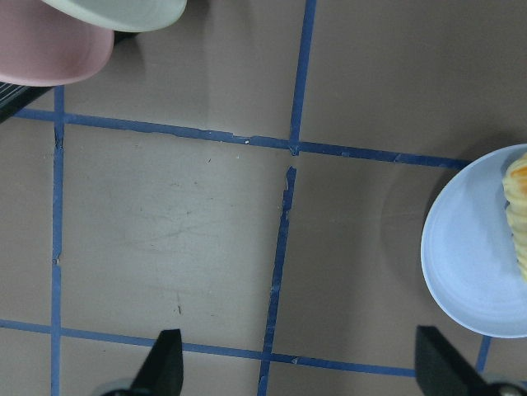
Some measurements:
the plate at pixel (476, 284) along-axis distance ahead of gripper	10in.
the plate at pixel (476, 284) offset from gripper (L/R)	Right 8in.
